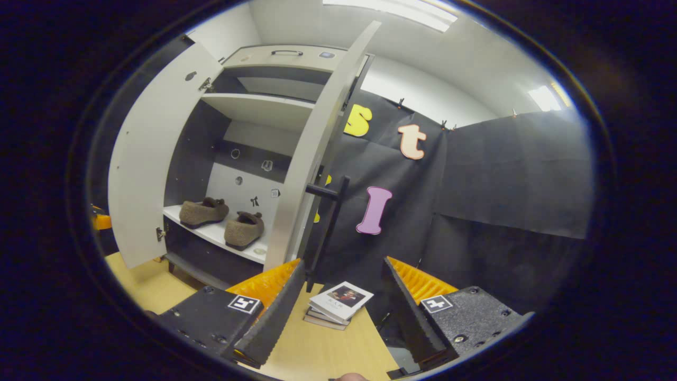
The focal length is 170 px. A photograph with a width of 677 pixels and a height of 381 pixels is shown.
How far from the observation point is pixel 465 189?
0.716 m

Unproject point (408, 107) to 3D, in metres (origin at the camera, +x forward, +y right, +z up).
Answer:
(0.929, 0.451, 0.660)

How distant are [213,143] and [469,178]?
4.108 feet

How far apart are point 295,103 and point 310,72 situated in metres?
0.184

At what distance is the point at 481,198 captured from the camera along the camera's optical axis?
0.601 meters

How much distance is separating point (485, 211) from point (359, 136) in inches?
32.39

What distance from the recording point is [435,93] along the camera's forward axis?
3.086ft

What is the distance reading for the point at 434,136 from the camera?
89.8 cm

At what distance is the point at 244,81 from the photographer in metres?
0.469

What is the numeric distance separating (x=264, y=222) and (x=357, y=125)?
78.5cm

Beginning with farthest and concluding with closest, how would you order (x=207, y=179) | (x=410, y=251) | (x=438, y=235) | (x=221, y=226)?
(x=410, y=251) → (x=438, y=235) → (x=207, y=179) → (x=221, y=226)

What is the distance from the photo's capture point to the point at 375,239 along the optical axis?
0.996 metres

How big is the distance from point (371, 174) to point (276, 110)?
66.0 cm

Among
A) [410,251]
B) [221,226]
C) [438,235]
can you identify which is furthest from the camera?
[410,251]

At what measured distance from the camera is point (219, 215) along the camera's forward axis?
48.7 cm

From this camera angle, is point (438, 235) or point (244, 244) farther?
point (438, 235)

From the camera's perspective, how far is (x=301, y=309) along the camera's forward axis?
0.650 m

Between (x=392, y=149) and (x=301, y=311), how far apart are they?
1128 millimetres

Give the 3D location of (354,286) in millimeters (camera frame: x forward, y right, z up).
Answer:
(811, 72, -581)

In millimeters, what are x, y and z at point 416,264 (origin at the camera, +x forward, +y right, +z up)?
(990, 519, -550)

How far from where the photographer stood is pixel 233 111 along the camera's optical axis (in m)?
0.474

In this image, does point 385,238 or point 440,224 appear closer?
point 440,224

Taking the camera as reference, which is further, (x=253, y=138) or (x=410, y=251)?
(x=410, y=251)
